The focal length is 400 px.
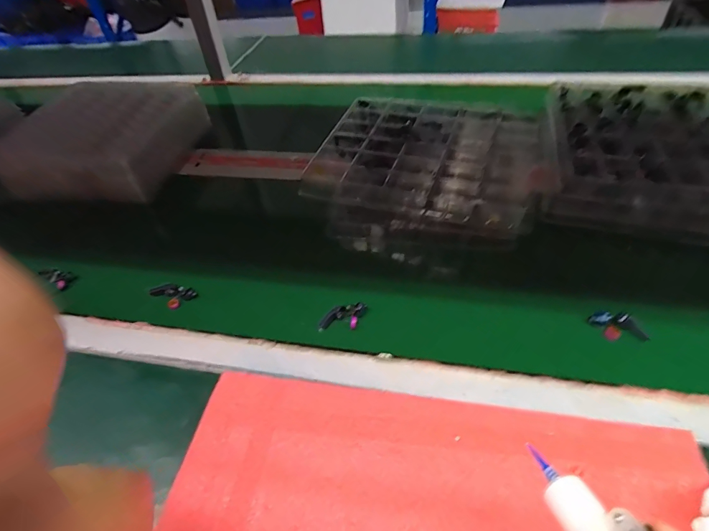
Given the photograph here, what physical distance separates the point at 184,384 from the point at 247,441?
103mm

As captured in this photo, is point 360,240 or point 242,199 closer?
point 360,240

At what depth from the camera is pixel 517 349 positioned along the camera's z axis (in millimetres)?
519

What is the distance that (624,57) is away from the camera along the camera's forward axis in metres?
1.998

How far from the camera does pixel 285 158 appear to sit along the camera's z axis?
0.697m

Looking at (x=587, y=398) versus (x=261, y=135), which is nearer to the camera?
(x=587, y=398)

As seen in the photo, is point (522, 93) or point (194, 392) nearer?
point (194, 392)

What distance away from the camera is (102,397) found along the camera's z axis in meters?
0.407

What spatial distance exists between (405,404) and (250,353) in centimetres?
17.3

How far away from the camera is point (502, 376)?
380 mm

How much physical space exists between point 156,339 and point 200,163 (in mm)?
381

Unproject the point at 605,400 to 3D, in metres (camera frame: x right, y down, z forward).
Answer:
(0.222, 0.120, 0.351)

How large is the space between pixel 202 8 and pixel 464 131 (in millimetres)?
621

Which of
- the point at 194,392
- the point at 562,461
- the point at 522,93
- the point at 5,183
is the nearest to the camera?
the point at 562,461

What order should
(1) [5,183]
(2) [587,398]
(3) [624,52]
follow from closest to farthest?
(2) [587,398] → (1) [5,183] → (3) [624,52]

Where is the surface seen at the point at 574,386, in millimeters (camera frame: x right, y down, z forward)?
(204, 112, 368)

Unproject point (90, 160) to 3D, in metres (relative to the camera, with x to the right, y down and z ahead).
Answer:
(-0.484, -0.193, 0.728)

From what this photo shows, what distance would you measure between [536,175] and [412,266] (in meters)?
0.193

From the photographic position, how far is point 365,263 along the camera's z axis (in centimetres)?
55.3

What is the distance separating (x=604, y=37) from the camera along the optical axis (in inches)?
75.29

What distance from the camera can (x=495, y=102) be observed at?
66.2 centimetres

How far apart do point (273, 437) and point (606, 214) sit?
45.4 cm

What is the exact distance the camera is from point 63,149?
0.698 m
